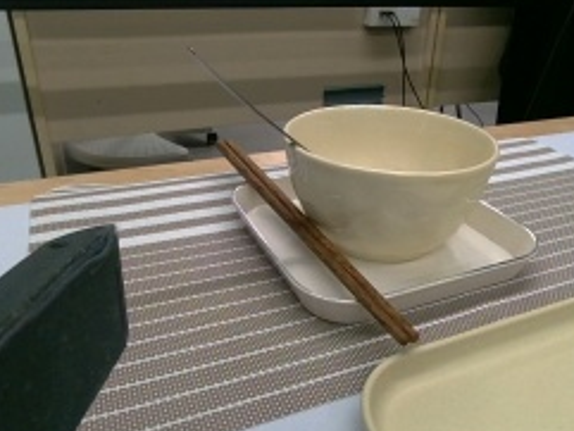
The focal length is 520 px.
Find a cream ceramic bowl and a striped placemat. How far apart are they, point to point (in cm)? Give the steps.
Cream ceramic bowl: pixel (422, 175), depth ≈ 24.2 cm
Striped placemat: pixel (232, 363), depth ≈ 22.3 cm
Difference across the image ≈ 12.0 cm
Depth difference = 24.2 − 22.3 = 1.9 cm
Distance = √(difference across the image² + depth difference²) = √(12.0² + 1.9²) = 12.1 cm
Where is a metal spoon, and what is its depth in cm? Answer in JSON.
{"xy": [201, 60], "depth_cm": 135.6}
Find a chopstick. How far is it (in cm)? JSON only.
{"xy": [394, 322], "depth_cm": 21.7}
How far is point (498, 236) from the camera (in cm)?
31.9
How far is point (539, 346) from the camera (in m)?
0.24
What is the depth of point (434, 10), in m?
1.57
